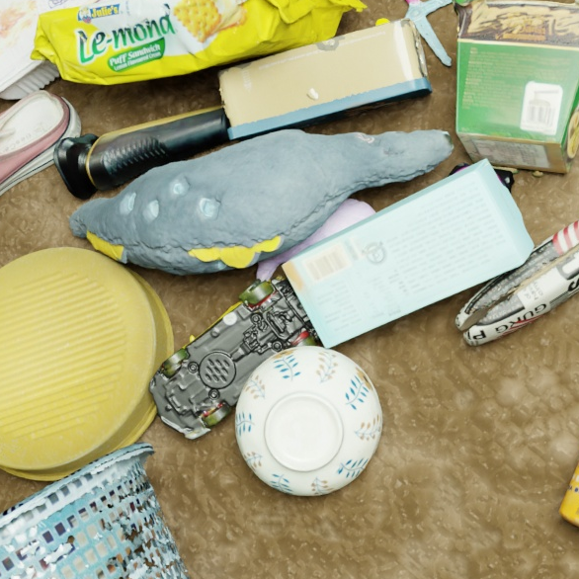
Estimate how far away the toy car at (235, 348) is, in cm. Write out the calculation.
Opposite edges: (158, 414), (299, 301)
Real size ≈ 14.5 cm
Size in pixels = √((299 - 158)² + (414 - 301)²) = 181 px
Focal length ≈ 910 px
Distance = focal length · real size / size in pixels = 910 · 14.5 / 181 = 72.9 cm
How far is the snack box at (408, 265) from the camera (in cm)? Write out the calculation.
Opposite edges: (305, 311), (517, 205)
Real size ≈ 17.7 cm
Size in pixels = √((517 - 305)² + (311 - 205)²) = 237 px
Distance = focal length · real size / size in pixels = 910 · 17.7 / 237 = 68.0 cm
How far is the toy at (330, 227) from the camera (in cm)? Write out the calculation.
Opposite edges: (255, 274), (367, 203)
Real size ≈ 10.9 cm
Size in pixels = √((367 - 255)² + (274 - 203)²) = 133 px
Distance = focal length · real size / size in pixels = 910 · 10.9 / 133 = 74.6 cm
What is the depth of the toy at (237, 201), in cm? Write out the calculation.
Opposite edges: (96, 249), (453, 143)
Real size ≈ 29.5 cm
Size in pixels = √((453 - 96)² + (249 - 143)²) = 372 px
Distance = focal length · real size / size in pixels = 910 · 29.5 / 372 = 72.2 cm
